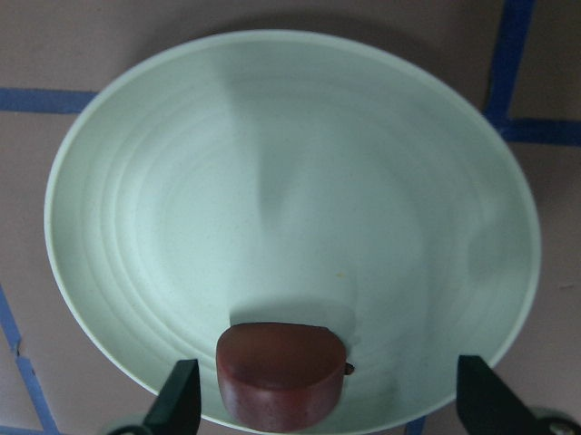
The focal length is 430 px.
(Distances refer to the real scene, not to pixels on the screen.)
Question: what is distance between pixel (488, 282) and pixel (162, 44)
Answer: roughly 160 mm

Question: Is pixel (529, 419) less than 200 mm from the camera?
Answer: Yes

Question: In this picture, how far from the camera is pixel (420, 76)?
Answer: 137 mm from the camera.

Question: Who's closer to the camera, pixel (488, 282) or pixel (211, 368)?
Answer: It's pixel (488, 282).

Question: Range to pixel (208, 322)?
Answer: It's roughly 217 mm from the lens.

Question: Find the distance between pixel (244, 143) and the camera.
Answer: Close to 168 mm.

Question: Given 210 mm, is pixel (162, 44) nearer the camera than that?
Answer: Yes

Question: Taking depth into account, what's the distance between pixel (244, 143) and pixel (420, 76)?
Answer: Looks like 70 mm.

